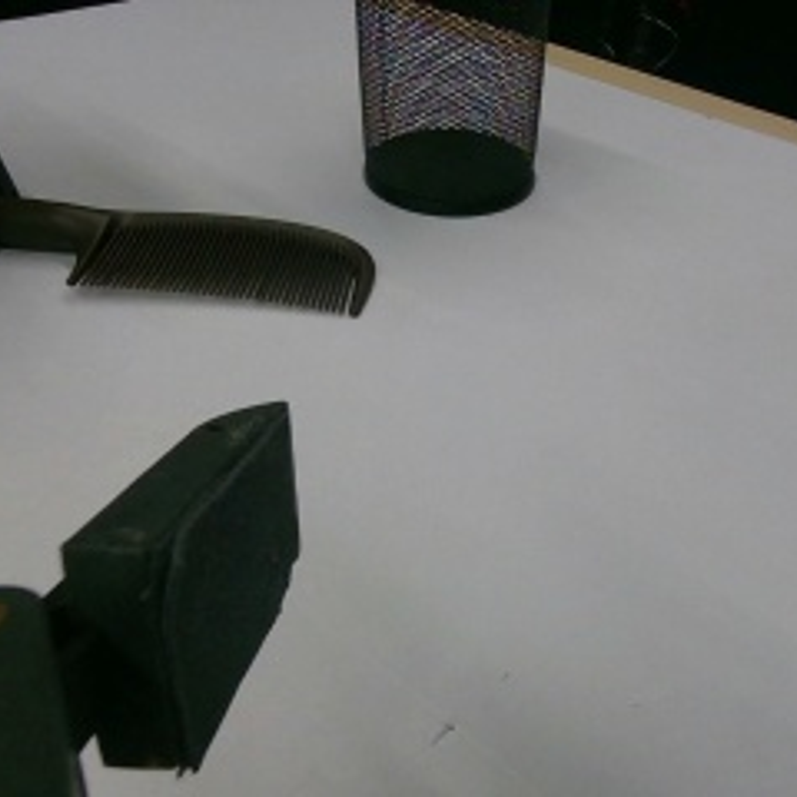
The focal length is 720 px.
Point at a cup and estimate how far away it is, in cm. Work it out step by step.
Location: (449, 101)
Endpoints: (363, 107), (539, 107)
Apparent size = 539 - 363 = 176 px
Actual size ≈ 7.6 cm
Distance from the camera = focal length * actual size / apparent size = 720 * 7.6 / 176 = 31.1 cm
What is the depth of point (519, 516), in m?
0.20
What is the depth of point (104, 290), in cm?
26.5
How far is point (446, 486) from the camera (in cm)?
20.9
